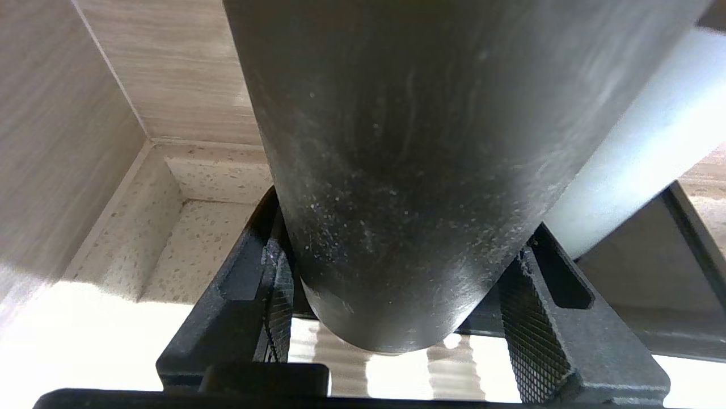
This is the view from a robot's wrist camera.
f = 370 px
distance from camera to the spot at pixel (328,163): 7.6 cm.
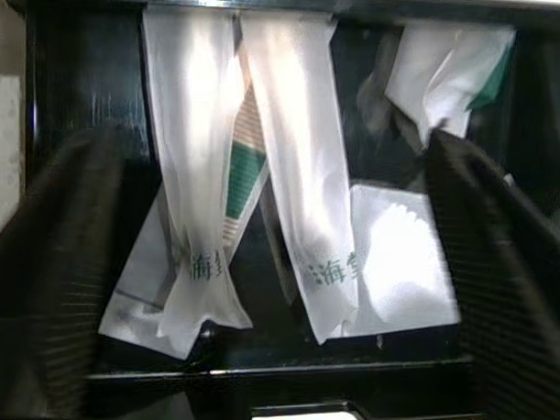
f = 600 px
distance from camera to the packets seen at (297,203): 22.6 cm.
